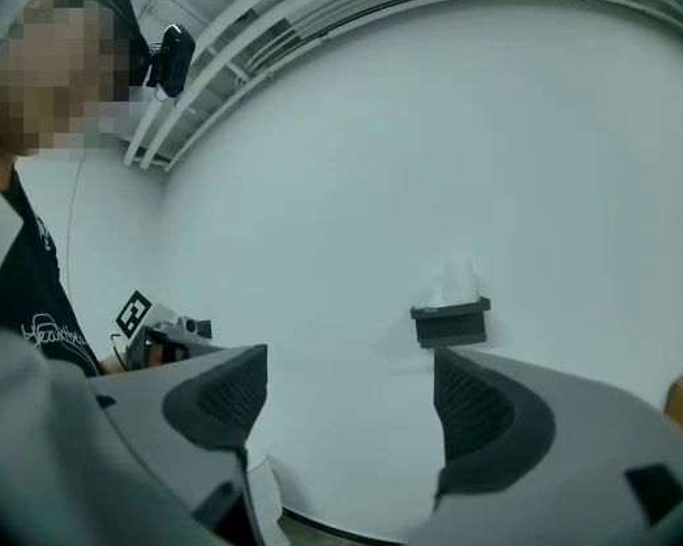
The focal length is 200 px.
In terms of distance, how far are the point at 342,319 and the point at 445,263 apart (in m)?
0.327

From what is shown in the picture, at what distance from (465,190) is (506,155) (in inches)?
6.72

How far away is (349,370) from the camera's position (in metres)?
0.558

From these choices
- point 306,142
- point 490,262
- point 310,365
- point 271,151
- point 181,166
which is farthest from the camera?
point 181,166

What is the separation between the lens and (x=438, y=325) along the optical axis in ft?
1.510

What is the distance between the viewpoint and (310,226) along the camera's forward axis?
65.4 centimetres

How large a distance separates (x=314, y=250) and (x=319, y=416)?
0.556m

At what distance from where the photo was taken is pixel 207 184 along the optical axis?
1052mm

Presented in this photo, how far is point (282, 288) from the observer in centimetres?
69.2

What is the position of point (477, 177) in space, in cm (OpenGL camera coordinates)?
(36.9, 25.1, -42.8)

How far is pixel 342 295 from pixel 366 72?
936mm

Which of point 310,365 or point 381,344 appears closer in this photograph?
point 381,344

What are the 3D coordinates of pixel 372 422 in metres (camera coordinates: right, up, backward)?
(0.087, -0.448, -0.514)

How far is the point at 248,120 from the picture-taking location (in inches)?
36.89

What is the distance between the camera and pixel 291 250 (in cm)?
68.4

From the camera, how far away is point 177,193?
4.360 feet

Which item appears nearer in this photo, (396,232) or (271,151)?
(396,232)

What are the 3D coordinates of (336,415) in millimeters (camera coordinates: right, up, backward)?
(-17, -454, -564)

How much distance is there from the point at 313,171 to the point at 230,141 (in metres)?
0.826

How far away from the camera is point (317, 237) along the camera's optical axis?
0.639 metres

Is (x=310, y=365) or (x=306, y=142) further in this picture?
(x=306, y=142)

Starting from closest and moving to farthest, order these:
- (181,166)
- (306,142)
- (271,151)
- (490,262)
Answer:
(490,262) → (306,142) → (271,151) → (181,166)

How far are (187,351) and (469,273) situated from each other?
50.1 centimetres
